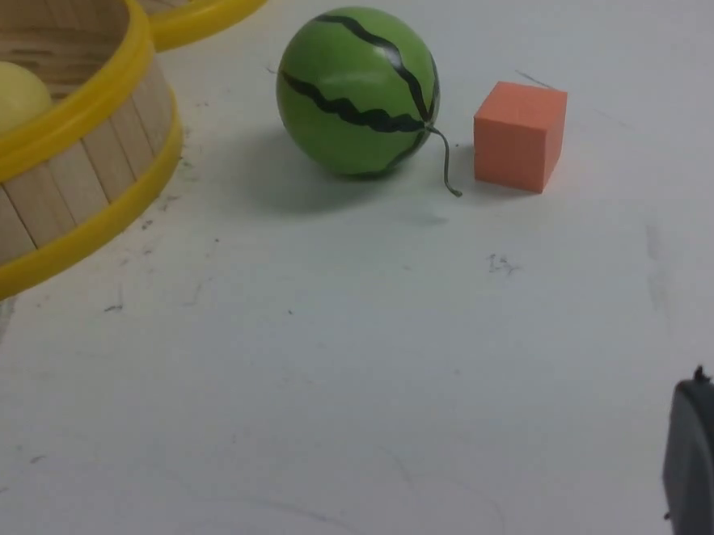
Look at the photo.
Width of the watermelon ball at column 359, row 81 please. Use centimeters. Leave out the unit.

7.3

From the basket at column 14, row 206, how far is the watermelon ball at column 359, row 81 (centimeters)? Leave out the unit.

14.9

